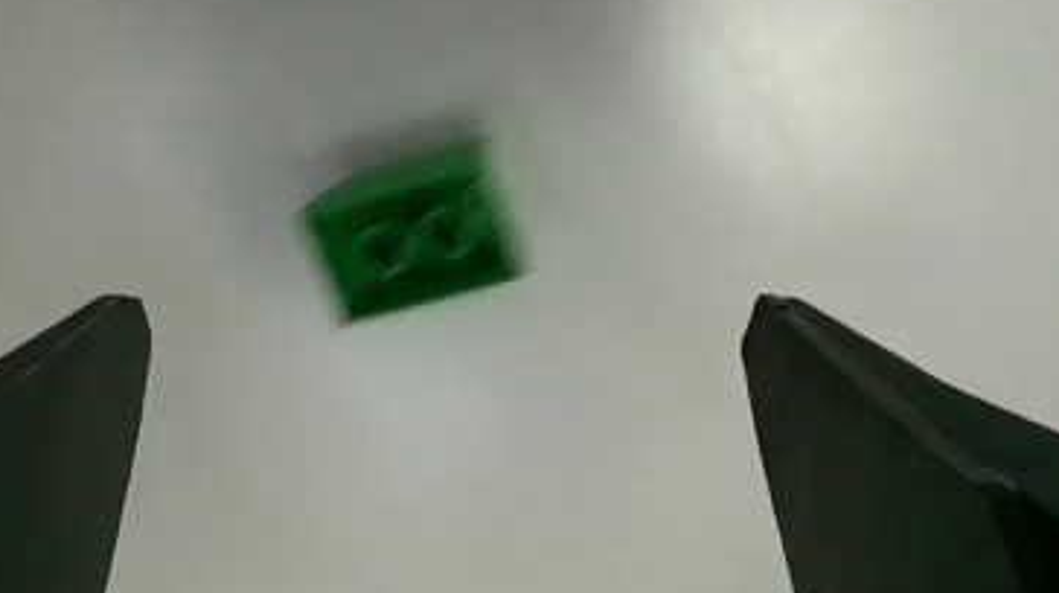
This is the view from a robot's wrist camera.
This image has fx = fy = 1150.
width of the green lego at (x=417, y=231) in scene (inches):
1.7
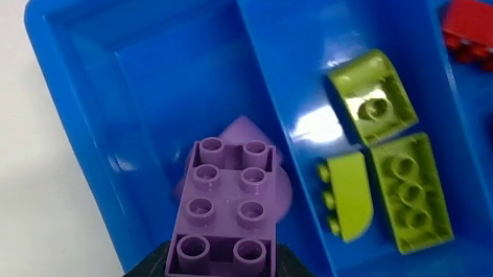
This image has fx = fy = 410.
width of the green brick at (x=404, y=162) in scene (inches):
1.2
